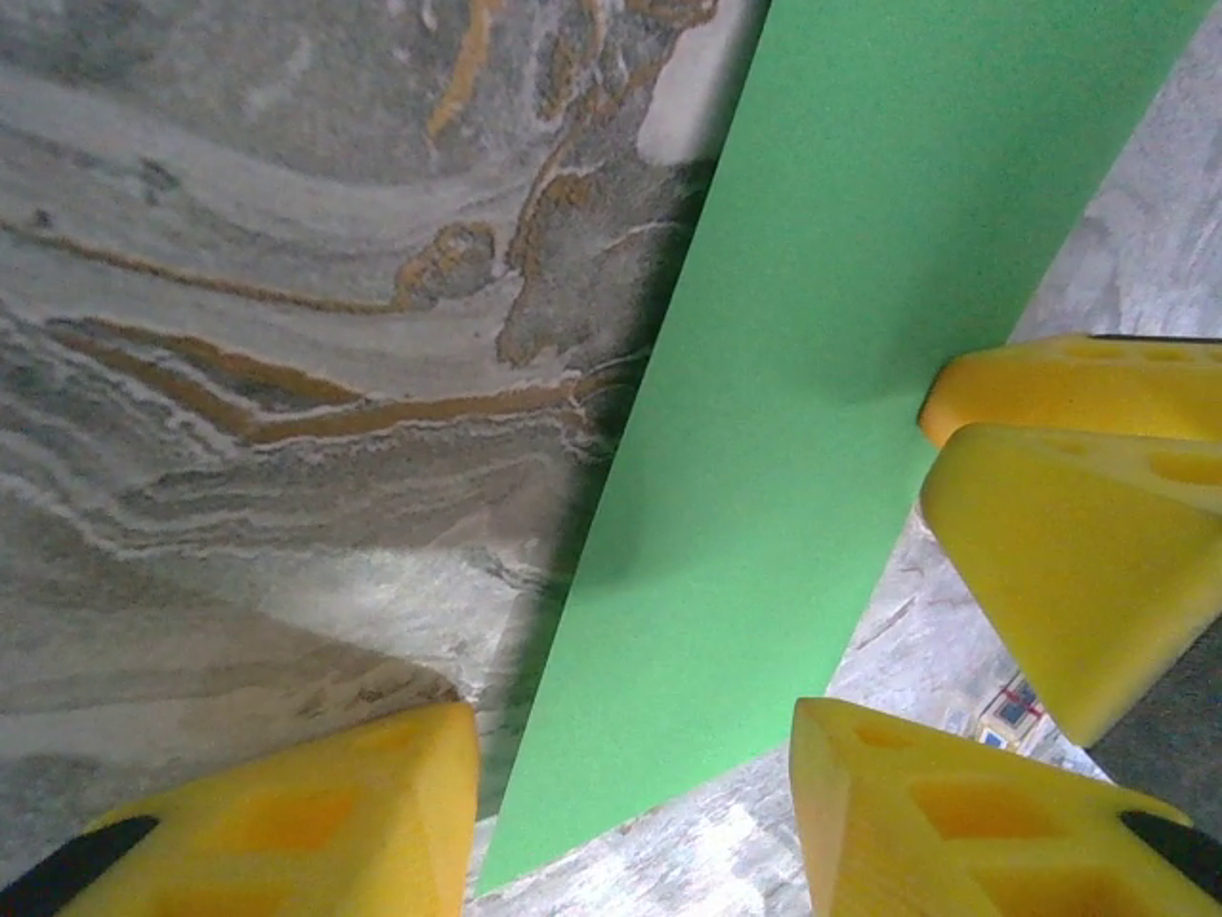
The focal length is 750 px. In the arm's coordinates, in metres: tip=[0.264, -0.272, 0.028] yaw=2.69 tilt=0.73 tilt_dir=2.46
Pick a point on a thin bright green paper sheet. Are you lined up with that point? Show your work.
Thin bright green paper sheet: pixel (923, 144)
Going straight down, the gripper lands at: (562, 672)
Gap right in the picture ~ 0.062 m
Gap up in the picture ~ 0.059 m
Picture right, in the arm's axes = (cos(yaw), sin(yaw)) = (cos(2.69), sin(2.69)) = (-0.900, 0.436)
Picture up, in the arm's axes = (-sin(yaw), cos(yaw)) = (-0.436, -0.900)
Move = gap right * picture right + gap up * picture up = 0.062 * (-0.900, 0.436) + 0.059 * (-0.436, -0.900) = (-0.082, -0.026) m
Goal = tip + move = (0.264, -0.272) + (-0.082, -0.026) = (0.182, -0.298) m
Length of the move = sqrt((-0.082)**2 + (-0.026)**2) = 0.086 m
Lined up (within 0.02 m)? 0.086 >= 0.02, so no
